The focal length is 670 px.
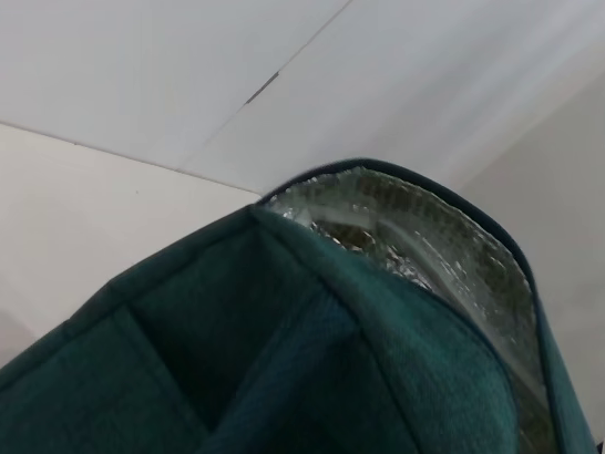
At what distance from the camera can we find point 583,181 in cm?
168.2

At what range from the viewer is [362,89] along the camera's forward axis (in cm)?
80.9

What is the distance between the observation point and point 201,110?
2.039ft

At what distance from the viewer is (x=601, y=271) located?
1694 mm

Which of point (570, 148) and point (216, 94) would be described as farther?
point (570, 148)

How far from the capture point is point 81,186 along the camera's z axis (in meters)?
0.510

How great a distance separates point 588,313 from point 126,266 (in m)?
1.502

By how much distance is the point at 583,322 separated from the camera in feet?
5.626

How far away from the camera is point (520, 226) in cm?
173.3

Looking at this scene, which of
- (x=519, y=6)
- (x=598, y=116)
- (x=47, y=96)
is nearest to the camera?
(x=47, y=96)

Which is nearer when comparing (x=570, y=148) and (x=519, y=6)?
(x=519, y=6)

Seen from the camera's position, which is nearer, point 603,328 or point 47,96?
point 47,96

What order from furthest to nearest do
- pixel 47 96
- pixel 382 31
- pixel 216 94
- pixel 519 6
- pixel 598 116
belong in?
1. pixel 598 116
2. pixel 519 6
3. pixel 382 31
4. pixel 216 94
5. pixel 47 96

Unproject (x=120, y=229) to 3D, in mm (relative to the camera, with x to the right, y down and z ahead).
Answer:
(-138, 2, 511)

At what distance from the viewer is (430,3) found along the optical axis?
29.08 inches

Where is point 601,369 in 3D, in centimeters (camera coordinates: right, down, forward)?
(75.0, 35.9, 170.9)

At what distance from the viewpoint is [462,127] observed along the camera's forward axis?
1239 millimetres

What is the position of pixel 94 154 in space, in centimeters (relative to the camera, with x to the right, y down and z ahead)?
(-17.2, -6.0, 56.3)

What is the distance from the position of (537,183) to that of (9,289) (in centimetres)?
154.5

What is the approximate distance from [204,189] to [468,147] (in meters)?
0.829

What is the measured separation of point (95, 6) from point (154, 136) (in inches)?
7.15

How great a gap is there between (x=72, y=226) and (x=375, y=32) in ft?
1.301

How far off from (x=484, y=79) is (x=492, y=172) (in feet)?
2.267
